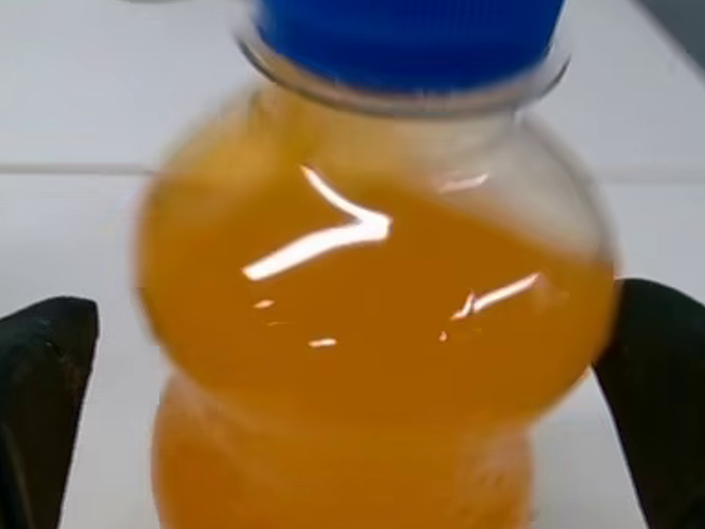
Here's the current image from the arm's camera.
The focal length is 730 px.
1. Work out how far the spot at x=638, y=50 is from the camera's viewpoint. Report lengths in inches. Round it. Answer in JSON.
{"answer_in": 17}
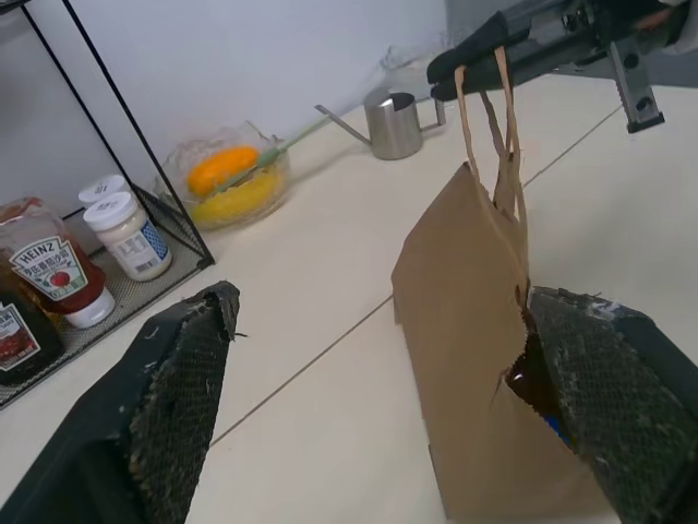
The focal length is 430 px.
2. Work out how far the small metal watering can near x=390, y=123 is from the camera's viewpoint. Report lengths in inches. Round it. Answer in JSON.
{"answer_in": 23}
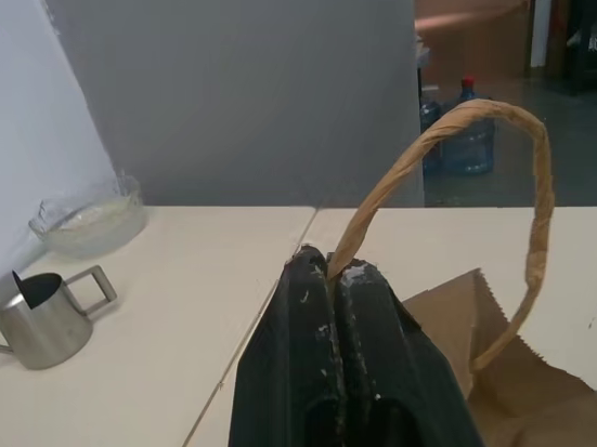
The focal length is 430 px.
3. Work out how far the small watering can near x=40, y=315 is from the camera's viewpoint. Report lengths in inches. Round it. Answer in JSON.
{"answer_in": 16}
